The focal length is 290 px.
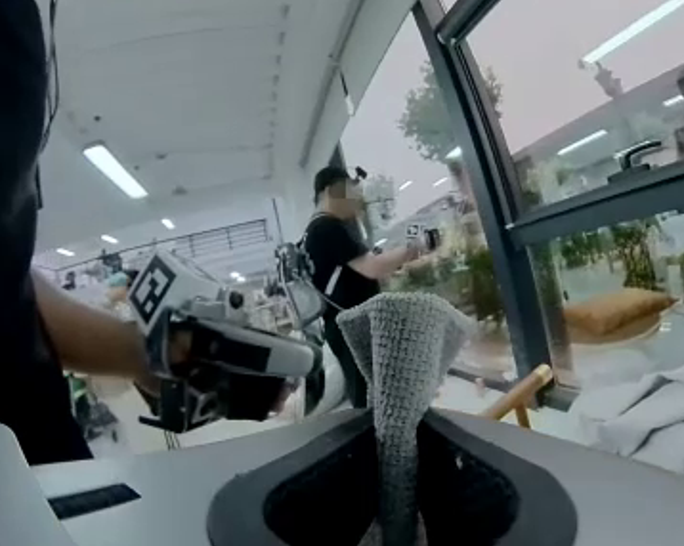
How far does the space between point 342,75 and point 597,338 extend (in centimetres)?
220.9

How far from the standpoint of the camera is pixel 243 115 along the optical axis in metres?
2.693

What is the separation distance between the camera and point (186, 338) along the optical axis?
215 millimetres

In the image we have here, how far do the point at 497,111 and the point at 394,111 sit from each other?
0.695 m

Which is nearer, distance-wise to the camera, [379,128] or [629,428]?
[629,428]

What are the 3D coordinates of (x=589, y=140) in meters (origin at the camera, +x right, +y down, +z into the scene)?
(0.646, -0.365, 0.552)

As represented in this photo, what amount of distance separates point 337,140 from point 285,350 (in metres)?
2.296

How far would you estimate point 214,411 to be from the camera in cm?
25.3

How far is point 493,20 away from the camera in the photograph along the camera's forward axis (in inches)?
27.32

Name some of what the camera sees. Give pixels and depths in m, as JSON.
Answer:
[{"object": "grey cloth", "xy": [398, 413], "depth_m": 0.091}]

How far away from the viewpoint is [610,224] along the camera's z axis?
0.525 metres

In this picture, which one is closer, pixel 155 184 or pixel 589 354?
pixel 589 354

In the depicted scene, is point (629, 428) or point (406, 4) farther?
point (406, 4)

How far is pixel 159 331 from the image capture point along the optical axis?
20.9cm

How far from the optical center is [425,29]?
3.070 feet

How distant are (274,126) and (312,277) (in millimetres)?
2462

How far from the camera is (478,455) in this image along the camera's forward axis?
0.066 meters

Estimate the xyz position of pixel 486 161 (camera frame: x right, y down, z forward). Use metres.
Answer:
(0.490, -0.394, 0.877)
